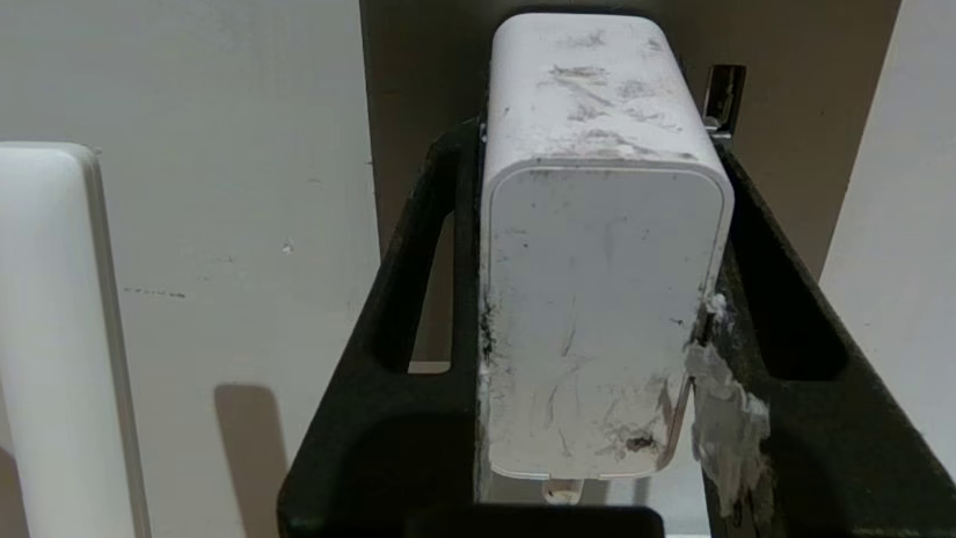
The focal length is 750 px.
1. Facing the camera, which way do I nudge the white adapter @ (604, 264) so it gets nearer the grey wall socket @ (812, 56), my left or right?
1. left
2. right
1. left
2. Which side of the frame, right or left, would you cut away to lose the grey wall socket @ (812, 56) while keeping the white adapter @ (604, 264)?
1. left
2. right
2. right
